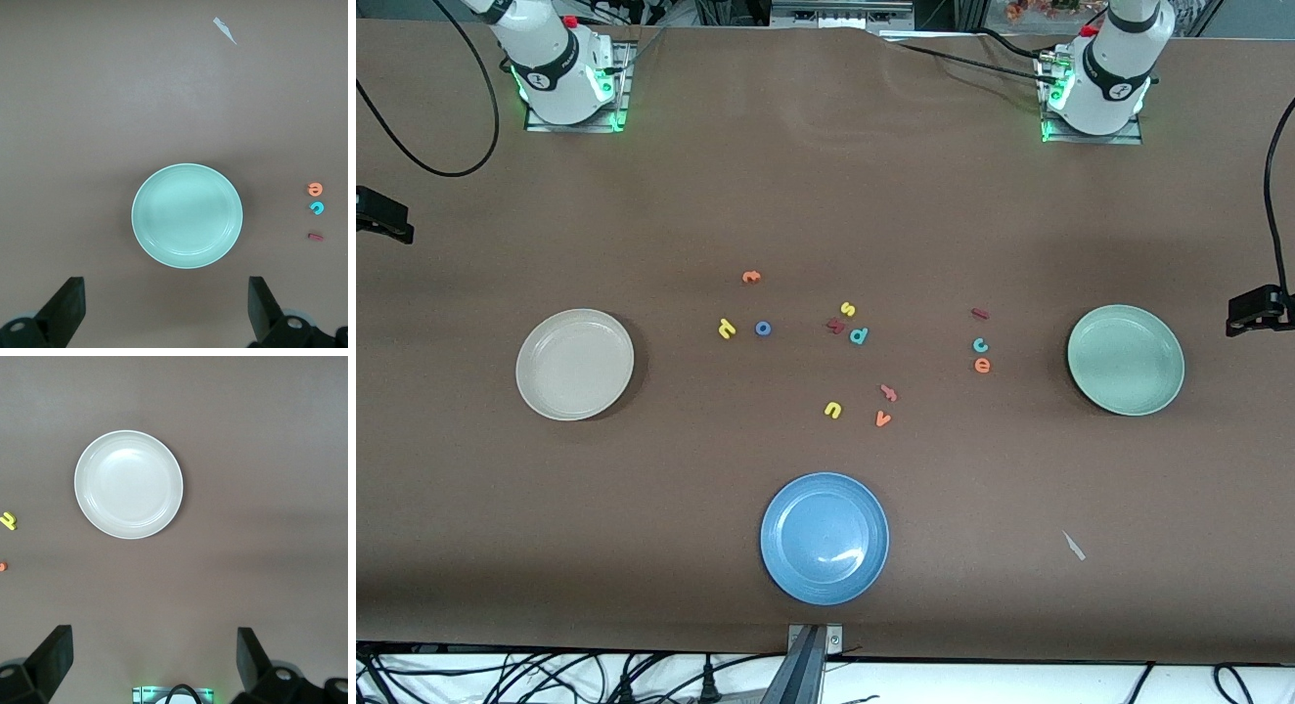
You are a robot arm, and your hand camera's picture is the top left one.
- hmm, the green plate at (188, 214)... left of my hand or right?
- Right, as far as I can tell.
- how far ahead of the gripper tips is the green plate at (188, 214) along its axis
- 354 mm in the pointing direction.
